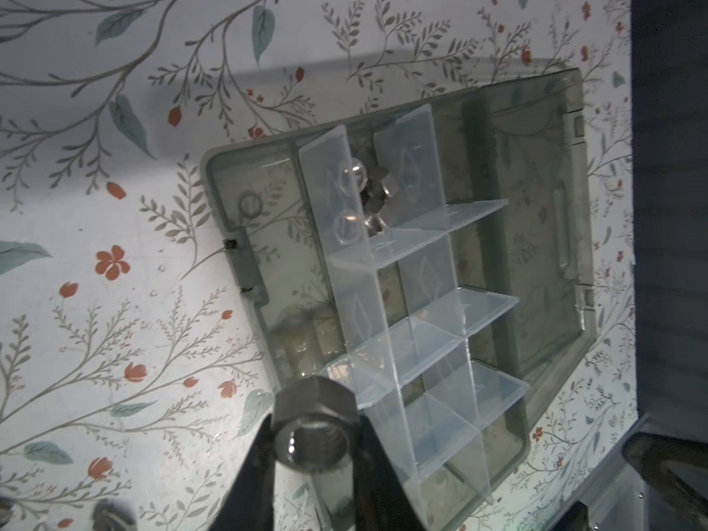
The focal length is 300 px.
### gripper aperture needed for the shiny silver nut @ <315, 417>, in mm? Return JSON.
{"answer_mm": 25}

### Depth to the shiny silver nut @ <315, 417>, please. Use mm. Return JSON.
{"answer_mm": 82}

